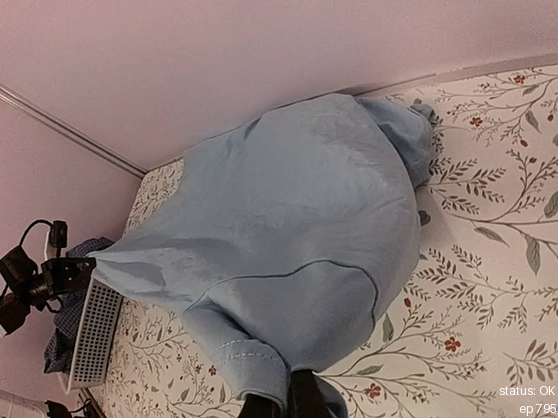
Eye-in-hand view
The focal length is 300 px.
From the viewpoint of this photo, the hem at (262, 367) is 79 mm away.
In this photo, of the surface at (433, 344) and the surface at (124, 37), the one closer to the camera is the surface at (433, 344).
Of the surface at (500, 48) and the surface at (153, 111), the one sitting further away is the surface at (153, 111).
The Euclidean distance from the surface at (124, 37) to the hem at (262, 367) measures 537 mm.
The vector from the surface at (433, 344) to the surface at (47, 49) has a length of 805 mm.
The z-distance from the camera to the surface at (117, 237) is 858 mm.
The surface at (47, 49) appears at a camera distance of 427 mm.
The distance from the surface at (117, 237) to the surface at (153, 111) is 471 mm.
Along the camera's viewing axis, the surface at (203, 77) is 481 mm out.
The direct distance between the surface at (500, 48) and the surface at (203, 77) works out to 476 mm.
